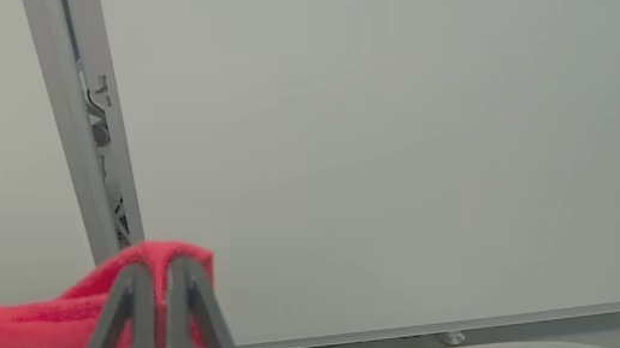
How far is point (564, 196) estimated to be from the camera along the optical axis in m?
0.804

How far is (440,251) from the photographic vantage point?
0.809m

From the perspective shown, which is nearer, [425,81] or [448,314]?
[425,81]

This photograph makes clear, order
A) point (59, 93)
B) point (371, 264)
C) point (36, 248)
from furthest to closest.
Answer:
point (371, 264) > point (36, 248) > point (59, 93)

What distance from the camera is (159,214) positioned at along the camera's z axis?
68.8 cm

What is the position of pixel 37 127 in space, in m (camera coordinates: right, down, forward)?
(-0.286, -0.051, 0.591)

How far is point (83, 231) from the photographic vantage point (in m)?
0.668

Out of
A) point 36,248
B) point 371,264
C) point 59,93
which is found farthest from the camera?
point 371,264

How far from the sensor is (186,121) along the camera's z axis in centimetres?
63.3

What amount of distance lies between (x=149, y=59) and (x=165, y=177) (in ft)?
0.470

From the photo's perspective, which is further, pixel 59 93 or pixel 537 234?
pixel 537 234

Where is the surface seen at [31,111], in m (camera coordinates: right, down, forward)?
(-0.288, -0.066, 0.581)

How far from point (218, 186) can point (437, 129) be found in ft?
0.811

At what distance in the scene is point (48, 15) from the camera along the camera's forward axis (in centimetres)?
53.9

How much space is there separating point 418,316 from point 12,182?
1.834ft

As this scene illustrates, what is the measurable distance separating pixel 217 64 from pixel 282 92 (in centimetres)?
7.7

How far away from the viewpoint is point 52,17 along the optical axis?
541 mm

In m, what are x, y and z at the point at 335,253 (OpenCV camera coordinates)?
(0.028, 0.099, 0.773)

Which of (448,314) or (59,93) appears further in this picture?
(448,314)

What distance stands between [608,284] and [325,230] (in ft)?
1.338

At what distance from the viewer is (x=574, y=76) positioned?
0.713 meters

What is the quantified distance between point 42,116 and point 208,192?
208 millimetres

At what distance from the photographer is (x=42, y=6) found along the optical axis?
53.3 cm
